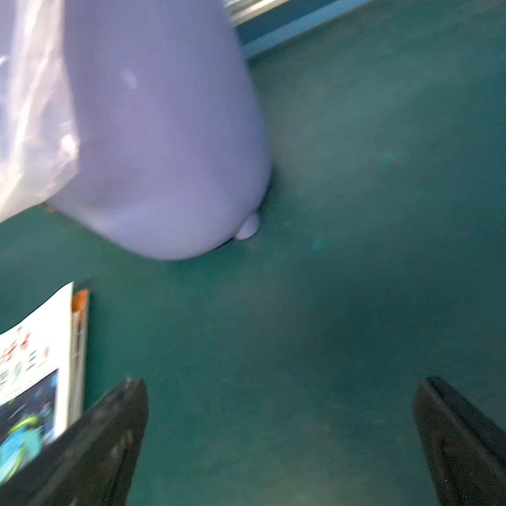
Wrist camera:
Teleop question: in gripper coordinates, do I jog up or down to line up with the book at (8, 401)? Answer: down
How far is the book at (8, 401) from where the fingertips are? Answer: around 14.6 inches
